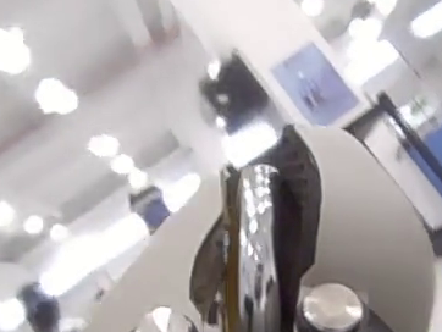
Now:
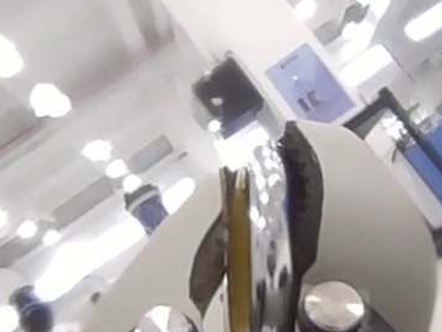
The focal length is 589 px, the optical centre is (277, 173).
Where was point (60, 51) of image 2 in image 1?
[66, 47]
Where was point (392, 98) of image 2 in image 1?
[390, 102]
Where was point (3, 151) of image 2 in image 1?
[9, 146]
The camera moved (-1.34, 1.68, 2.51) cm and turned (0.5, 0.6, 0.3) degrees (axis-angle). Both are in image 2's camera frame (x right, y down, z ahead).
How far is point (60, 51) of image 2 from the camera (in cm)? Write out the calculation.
Same point in image 1: (66, 47)
Lens distortion: small
Without the rotation = (66, 47) rotated by (-0.5, -0.6, -0.3) degrees = (59, 53)
Parallax in y = 53 - 51 = 2 px, too small to triangulate
Estimated depth: about 606.2 cm
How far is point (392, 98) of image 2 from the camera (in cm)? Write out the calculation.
Same point in image 1: (390, 102)
Lens distortion: small
Without the rotation = (390, 102) rotated by (-0.5, -0.6, -0.3) degrees = (383, 107)
Parallax in x = 383 - 392 = -9 px, too small to triangulate
Estimated depth: about 132.5 cm
